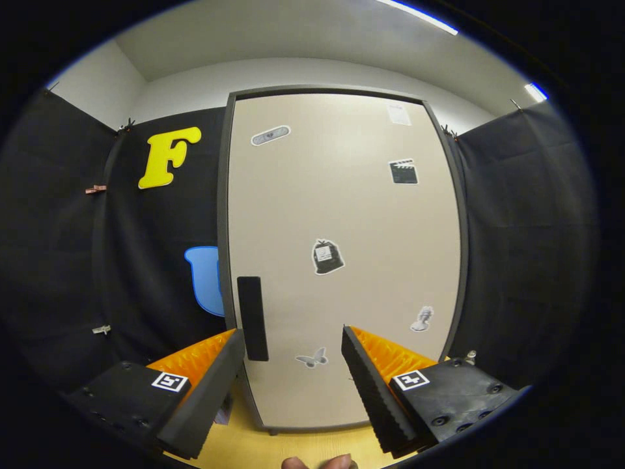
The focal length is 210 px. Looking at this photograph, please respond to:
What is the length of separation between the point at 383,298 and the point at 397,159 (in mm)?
239

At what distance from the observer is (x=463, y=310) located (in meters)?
0.851

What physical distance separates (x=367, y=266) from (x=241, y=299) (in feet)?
0.602

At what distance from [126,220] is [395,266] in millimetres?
979

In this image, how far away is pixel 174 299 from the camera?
0.684 m

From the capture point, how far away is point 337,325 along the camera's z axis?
28.0 centimetres

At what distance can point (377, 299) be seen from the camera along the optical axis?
11.17 inches

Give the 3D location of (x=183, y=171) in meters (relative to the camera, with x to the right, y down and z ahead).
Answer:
(-0.506, -0.296, 0.705)

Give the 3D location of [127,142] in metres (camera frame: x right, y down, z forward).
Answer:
(-0.880, -0.536, 0.643)

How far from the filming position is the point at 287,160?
28.4 cm

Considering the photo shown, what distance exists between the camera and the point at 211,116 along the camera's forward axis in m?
0.722

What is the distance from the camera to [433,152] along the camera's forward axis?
0.973ft

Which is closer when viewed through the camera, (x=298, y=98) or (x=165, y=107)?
(x=298, y=98)

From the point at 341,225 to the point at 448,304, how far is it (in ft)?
0.796

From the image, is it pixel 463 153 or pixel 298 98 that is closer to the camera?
pixel 298 98

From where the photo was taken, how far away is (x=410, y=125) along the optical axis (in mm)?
298

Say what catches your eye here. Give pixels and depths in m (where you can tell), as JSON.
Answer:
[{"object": "dark vertical handle", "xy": [252, 318], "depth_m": 0.272}, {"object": "tall shoe cabinet", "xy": [340, 260], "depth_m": 0.283}, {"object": "wooden floor", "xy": [275, 449]}]

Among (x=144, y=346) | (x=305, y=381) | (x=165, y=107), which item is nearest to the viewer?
(x=305, y=381)
